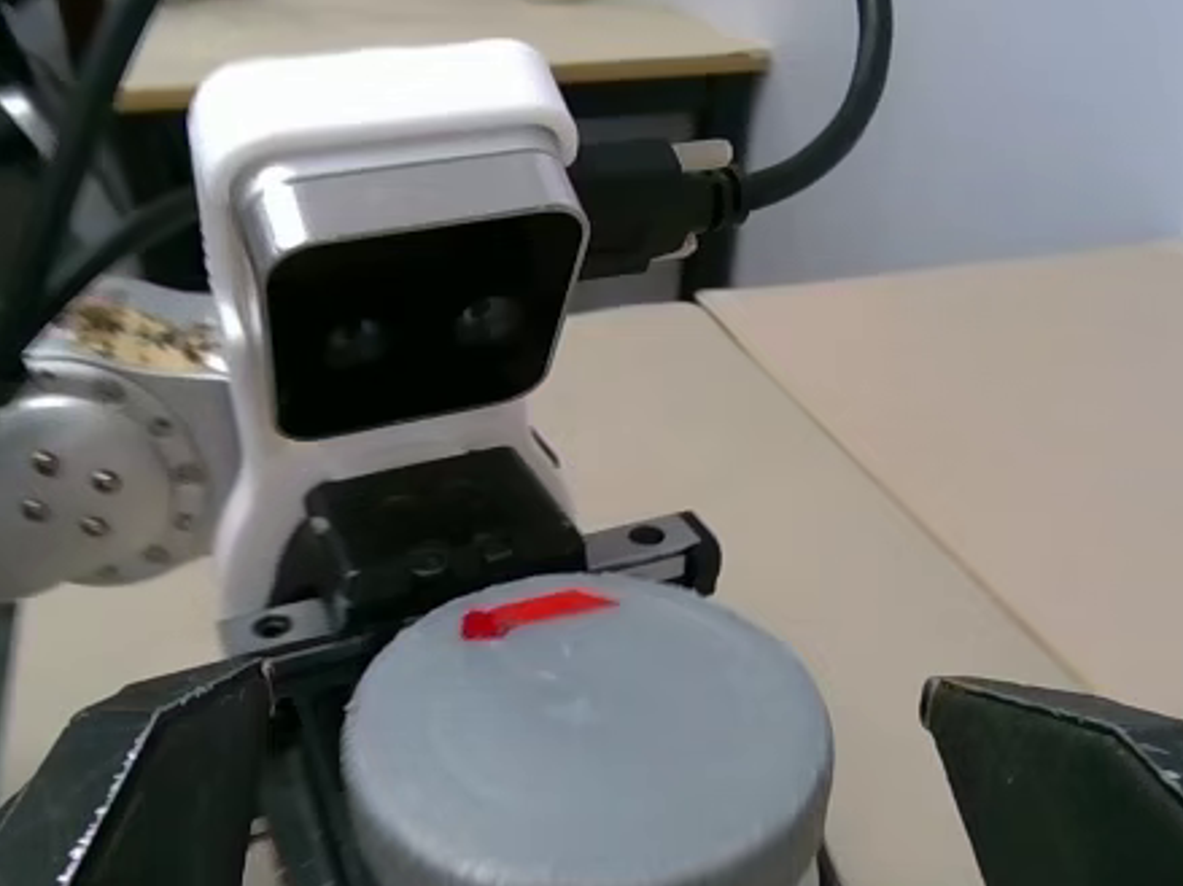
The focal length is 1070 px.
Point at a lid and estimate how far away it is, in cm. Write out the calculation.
Position in the image: (591, 758)
Edges: (346, 771), (831, 771)
Apparent span = 831 − 346 = 485 px
Real span ≈ 4.4 cm
Depth = focal length × real span / apparent span = 1070 × 4.4 / 485 = 9.7 cm
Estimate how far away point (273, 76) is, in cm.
12.4
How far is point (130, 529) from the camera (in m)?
0.237
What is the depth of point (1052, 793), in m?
0.083
